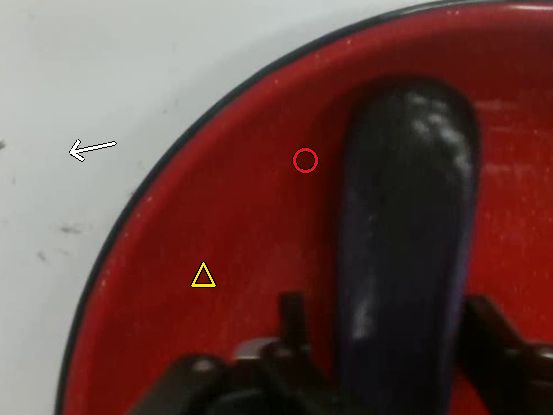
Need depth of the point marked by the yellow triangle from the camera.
21.6 cm.
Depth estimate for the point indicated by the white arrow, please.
22.3 cm.
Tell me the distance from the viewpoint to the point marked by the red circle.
20.8 cm.
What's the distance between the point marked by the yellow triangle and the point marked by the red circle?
4.9 cm.
